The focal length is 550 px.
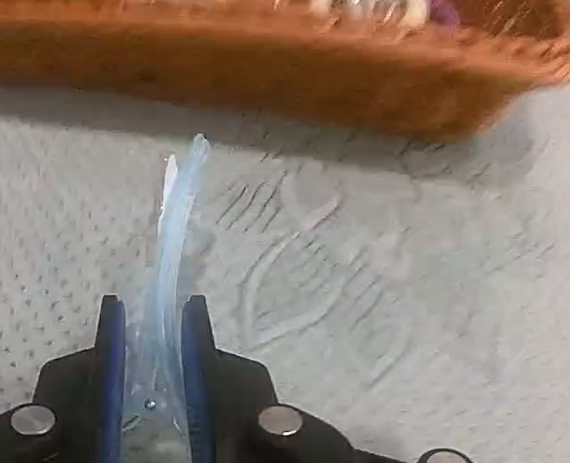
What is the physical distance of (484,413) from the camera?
0.15 meters

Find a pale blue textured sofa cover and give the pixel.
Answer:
[424, 319]

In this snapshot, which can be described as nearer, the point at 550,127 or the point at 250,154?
the point at 250,154

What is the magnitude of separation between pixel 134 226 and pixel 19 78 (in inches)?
4.10

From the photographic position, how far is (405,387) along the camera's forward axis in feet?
0.50

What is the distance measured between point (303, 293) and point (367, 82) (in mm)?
75

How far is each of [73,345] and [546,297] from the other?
156 mm

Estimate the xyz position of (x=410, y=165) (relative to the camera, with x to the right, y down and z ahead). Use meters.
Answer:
(0.049, -0.024, 0.207)

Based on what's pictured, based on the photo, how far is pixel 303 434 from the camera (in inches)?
3.18

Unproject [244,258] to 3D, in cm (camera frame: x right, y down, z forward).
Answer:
(-1.3, 0.9, 17.6)

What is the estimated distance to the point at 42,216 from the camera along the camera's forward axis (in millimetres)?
182

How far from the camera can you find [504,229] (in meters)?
0.19

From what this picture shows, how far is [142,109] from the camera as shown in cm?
22.0

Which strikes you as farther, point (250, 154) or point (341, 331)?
point (250, 154)

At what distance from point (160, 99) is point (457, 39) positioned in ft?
0.42

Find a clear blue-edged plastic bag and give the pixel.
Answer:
(178, 230)

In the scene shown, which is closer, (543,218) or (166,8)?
(166,8)

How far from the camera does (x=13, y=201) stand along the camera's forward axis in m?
0.18

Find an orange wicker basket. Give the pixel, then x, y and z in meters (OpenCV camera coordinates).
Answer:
(247, 71), at (-0.012, -0.057, 0.188)

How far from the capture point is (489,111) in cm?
19.0
